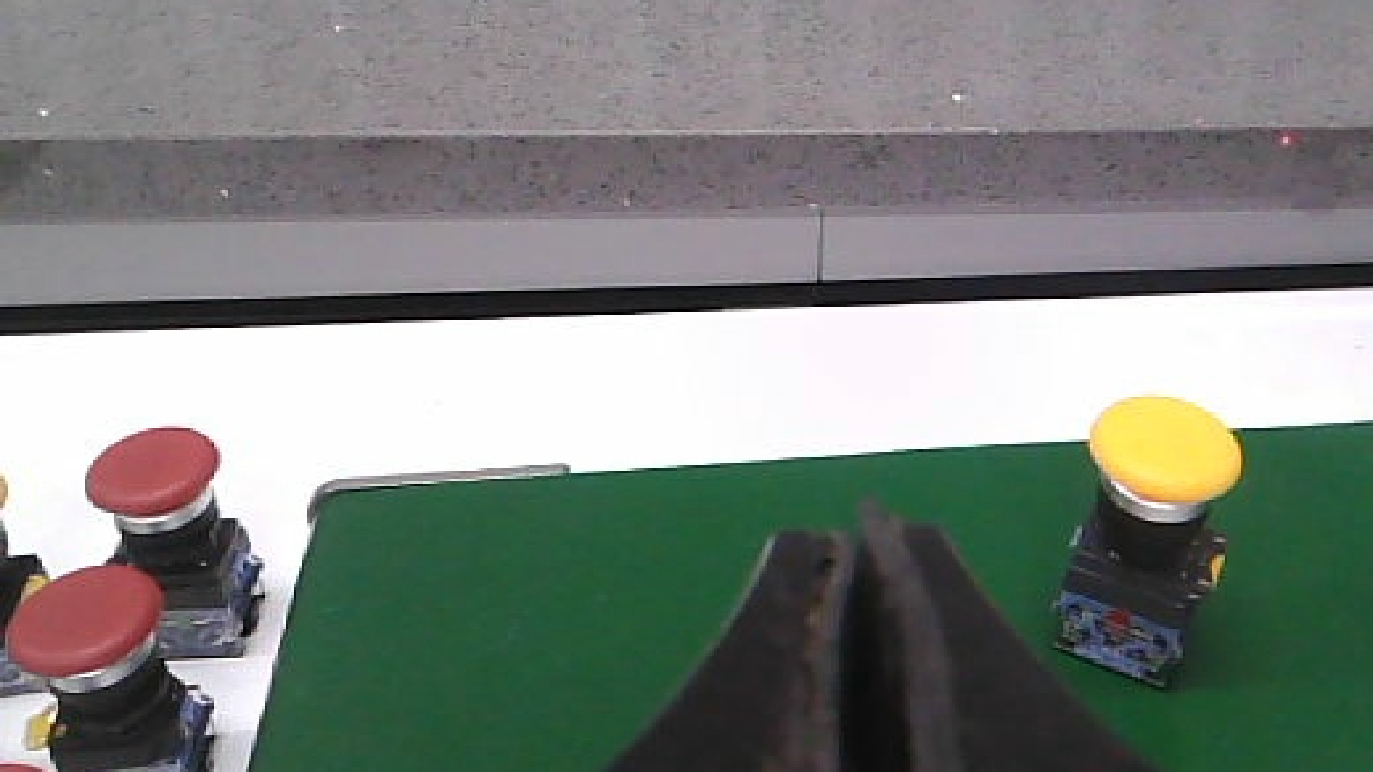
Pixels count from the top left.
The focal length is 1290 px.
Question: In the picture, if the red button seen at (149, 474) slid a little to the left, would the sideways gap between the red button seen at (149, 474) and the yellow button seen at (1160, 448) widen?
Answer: yes

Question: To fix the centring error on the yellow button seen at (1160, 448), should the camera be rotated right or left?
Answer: right

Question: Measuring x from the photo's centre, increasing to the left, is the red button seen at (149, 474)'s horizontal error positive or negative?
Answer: positive

